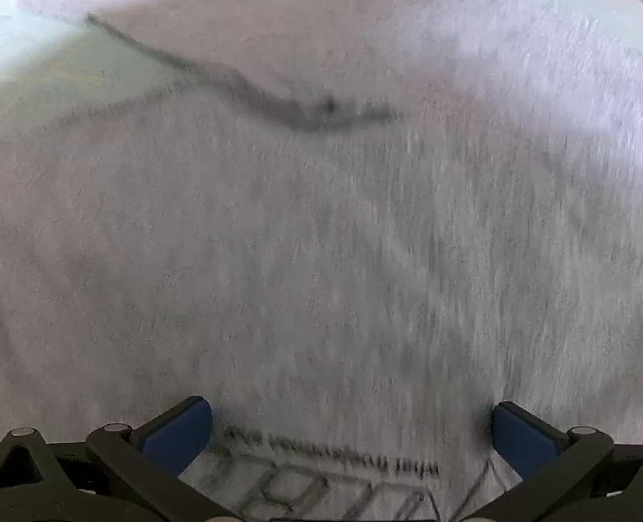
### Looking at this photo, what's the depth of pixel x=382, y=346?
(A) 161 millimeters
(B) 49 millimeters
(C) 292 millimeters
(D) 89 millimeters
A

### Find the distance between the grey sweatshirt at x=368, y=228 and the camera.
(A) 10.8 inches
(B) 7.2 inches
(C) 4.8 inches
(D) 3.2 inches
B

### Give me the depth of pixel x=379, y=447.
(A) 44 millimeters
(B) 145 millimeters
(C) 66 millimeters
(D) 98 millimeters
B

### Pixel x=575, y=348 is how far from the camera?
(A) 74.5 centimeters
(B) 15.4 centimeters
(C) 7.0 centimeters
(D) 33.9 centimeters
B

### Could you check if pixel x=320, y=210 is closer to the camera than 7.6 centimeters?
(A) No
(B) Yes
A

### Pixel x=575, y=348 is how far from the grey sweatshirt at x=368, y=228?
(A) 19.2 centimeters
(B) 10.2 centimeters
B

